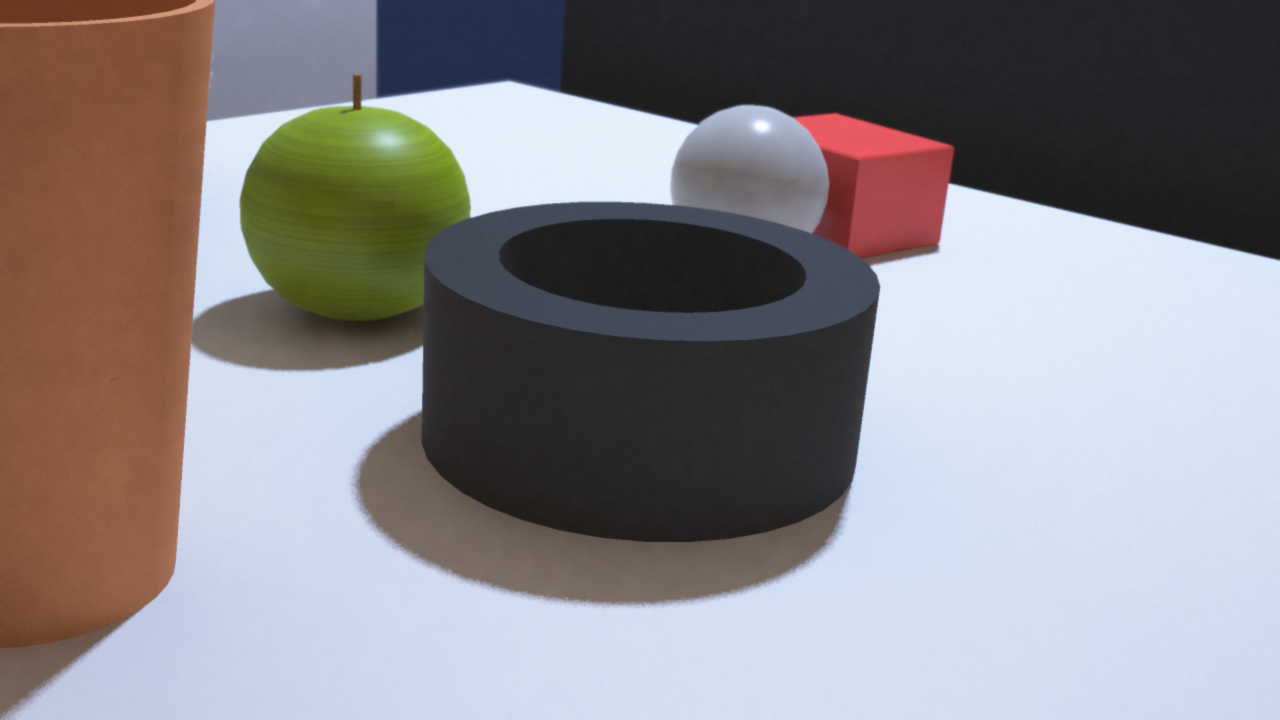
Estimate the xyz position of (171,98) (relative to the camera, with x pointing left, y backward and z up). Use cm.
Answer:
(8.0, -24.4, 4.4)

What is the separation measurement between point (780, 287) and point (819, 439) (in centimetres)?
5.8

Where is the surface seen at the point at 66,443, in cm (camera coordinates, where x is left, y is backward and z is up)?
(10.0, -25.2, -1.5)

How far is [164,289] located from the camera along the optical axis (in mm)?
258

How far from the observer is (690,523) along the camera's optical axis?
12.57 inches

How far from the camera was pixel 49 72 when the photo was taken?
8.78 inches

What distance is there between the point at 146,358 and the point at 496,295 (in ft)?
0.284

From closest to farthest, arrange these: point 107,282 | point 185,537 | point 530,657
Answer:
point 107,282
point 530,657
point 185,537

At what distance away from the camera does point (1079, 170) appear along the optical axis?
0.682 m

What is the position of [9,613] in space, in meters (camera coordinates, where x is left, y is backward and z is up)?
(0.115, -0.261, -0.046)

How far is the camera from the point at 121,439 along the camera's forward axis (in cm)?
26.0

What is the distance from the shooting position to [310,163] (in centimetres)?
40.4

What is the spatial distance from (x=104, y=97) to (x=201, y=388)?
16.3 cm

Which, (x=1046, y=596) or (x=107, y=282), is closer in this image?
(x=107, y=282)

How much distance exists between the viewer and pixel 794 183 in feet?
1.608

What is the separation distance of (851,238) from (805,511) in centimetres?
21.6

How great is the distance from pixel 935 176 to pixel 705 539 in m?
0.272

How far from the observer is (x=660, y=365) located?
305 mm

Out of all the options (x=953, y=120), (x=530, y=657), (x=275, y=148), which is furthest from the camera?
(x=953, y=120)

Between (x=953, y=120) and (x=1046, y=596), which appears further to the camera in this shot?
(x=953, y=120)

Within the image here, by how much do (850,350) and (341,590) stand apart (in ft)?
0.411

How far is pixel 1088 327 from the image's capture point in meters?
0.482

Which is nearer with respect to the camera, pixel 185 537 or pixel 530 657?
pixel 530 657
